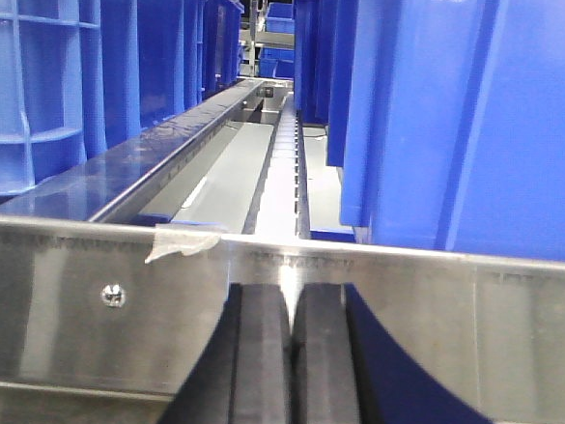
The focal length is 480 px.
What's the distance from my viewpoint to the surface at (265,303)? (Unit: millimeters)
About 98 mm from the camera.
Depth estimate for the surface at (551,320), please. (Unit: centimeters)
Around 19.0 cm.
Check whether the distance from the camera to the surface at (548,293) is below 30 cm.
Yes.
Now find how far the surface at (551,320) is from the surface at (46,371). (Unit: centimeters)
Roughly 19.5 cm in a straight line.
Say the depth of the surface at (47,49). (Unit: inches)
It's about 9.3 in away.
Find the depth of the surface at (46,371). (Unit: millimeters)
Somewhere near 187 mm.
